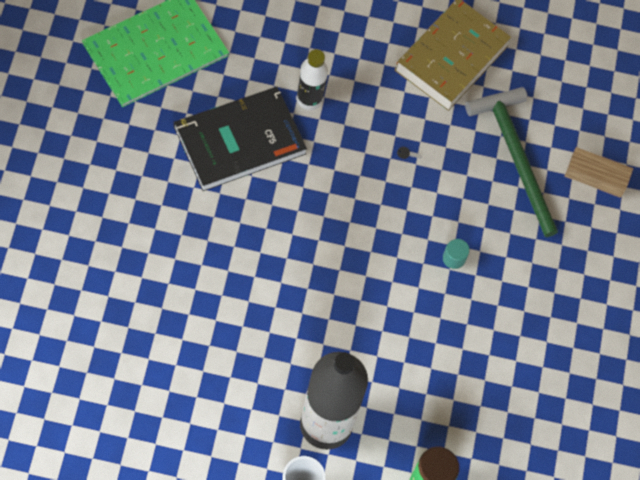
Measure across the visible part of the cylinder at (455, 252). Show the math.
Actual size ≈ 5.2 cm
Edge pixels: (449, 267), (462, 240)
Size in the image = sqrt((462 - 449)^2 + (267 - 240)^2) = 30 px
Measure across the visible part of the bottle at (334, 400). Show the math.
Actual size ≈ 8.2 cm
Edge pixels: (307, 394), (359, 407)
Size in the image = sqrt((359 - 307)^2 + (407 - 394)^2) = 54 px
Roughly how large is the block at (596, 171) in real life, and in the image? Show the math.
Actual size ≈ 10.8 cm
Edge pixels: (570, 161), (627, 183)
Size in the image = sqrt((627 - 570)^2 + (183 - 161)^2) = 61 px
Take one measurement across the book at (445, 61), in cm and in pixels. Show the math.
Actual size ≈ 18.6 cm
Edge pixels: (420, 89), (485, 18)
Size in the image = sqrt((485 - 420)^2 + (89 - 18)^2) = 96 px
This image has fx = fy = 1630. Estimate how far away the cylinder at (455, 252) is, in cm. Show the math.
Distance = focal length * actual size / size in the image = 1630 * 5.2 / 30 = 282.5 cm
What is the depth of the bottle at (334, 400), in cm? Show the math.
Distance = focal length * actual size / size in the image = 1630 * 8.2 / 54 = 247.5 cm
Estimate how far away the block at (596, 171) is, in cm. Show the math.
Distance = focal length * actual size / size in the image = 1630 * 10.8 / 61 = 288.6 cm
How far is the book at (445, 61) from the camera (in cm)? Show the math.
Distance = focal length * actual size / size in the image = 1630 * 18.6 / 96 = 315.8 cm
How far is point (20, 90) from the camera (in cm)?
290.6
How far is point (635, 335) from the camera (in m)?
2.82
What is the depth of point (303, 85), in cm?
287.2
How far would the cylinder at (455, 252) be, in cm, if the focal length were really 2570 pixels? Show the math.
Distance = focal length * actual size / size in the image = 2570 * 5.2 / 30 = 445.5 cm
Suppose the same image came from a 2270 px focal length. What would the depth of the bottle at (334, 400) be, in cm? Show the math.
Distance = focal length * actual size / size in the image = 2270 * 8.2 / 54 = 344.7 cm
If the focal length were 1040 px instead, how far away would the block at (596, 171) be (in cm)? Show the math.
Distance = focal length * actual size / size in the image = 1040 * 10.8 / 61 = 184.1 cm
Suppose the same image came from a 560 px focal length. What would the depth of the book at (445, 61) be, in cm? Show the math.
Distance = focal length * actual size / size in the image = 560 * 18.6 / 96 = 108.5 cm
